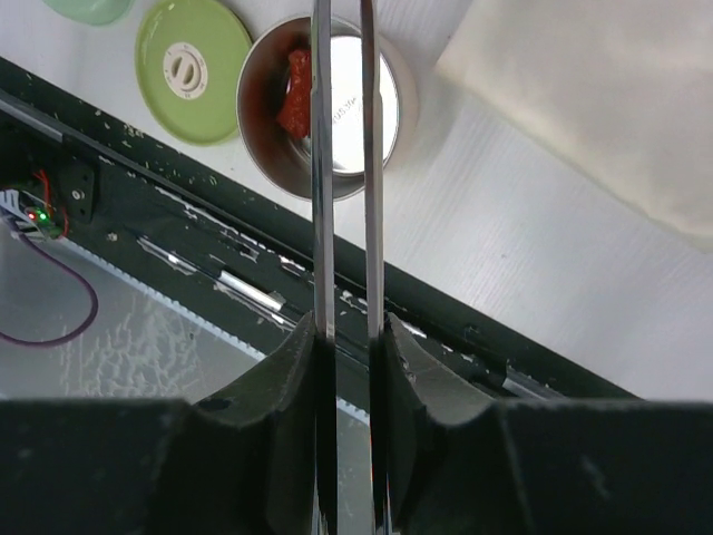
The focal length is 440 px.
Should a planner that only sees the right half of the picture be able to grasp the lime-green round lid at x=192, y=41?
no
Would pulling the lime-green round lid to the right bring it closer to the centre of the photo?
yes
